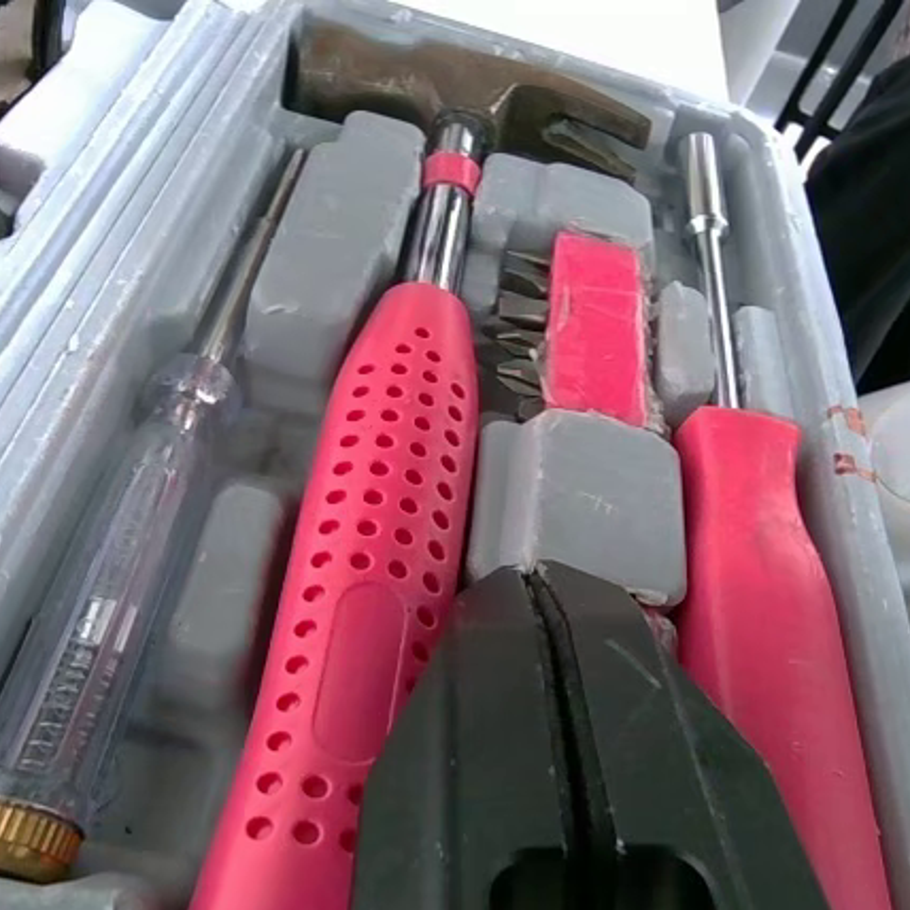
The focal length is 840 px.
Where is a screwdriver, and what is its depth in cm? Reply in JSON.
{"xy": [757, 626], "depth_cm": 10.3}
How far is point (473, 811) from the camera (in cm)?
5.9
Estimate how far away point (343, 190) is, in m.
0.138
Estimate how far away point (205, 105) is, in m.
0.140
